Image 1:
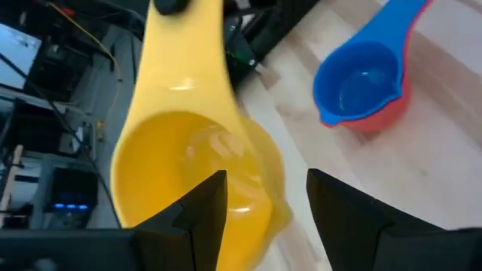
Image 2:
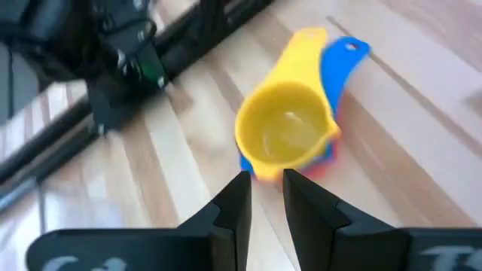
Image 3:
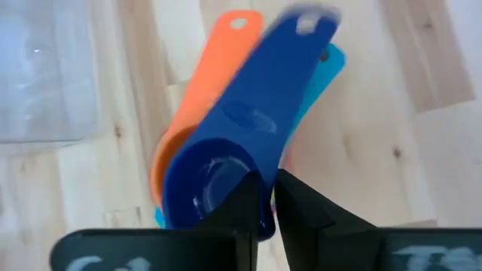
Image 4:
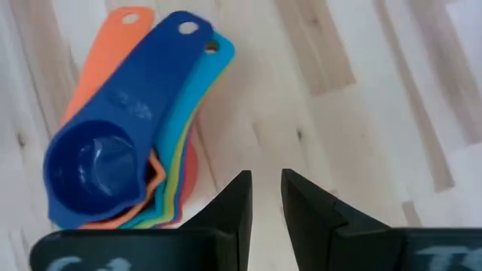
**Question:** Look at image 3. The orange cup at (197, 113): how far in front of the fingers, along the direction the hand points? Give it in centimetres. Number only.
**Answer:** 3.5

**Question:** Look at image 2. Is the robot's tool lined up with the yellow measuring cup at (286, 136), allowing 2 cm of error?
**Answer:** No.

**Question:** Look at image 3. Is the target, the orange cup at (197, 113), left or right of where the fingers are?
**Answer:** left

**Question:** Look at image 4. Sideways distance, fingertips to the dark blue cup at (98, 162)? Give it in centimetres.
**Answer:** left 9.3

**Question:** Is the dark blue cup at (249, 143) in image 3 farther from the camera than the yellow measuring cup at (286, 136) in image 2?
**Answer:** No.

